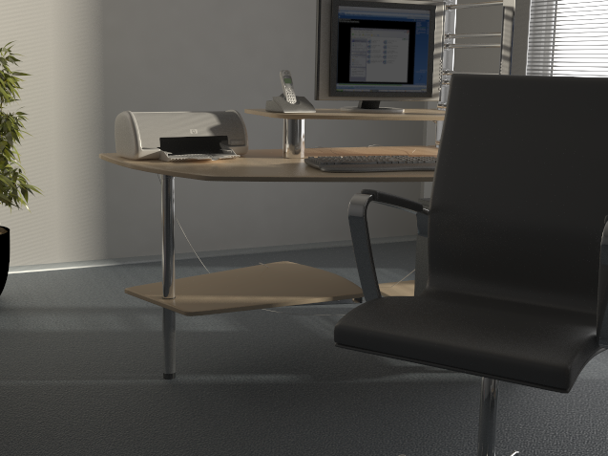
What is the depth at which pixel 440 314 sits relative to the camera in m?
1.78

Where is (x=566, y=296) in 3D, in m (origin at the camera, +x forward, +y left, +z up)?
(2.01, -0.63, -0.16)

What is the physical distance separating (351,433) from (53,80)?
258 cm

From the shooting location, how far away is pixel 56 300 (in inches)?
150

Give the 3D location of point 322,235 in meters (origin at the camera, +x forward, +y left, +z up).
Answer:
(5.01, -0.11, -0.04)

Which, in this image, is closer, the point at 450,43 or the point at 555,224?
the point at 555,224

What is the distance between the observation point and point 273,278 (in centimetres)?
313

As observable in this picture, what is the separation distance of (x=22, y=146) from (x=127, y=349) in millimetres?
1523

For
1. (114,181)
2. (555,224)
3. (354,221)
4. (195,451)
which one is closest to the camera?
(354,221)

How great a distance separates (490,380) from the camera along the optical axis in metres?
1.91

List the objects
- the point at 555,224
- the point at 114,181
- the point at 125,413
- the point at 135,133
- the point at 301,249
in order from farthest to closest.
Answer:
the point at 301,249
the point at 114,181
the point at 135,133
the point at 125,413
the point at 555,224

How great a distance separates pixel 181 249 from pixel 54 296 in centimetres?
94

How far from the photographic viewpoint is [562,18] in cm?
429

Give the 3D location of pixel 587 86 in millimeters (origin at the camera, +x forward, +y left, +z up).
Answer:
(1997, -675, 336)

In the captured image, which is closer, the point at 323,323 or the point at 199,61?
the point at 323,323

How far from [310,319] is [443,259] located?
4.95ft

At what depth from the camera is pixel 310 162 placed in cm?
273

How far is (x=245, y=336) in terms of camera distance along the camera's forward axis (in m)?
3.35

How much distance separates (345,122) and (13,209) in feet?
6.23

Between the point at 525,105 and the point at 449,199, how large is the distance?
0.97 feet

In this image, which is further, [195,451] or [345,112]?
[345,112]

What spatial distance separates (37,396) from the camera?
2.73m

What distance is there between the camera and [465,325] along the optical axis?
1.71 meters
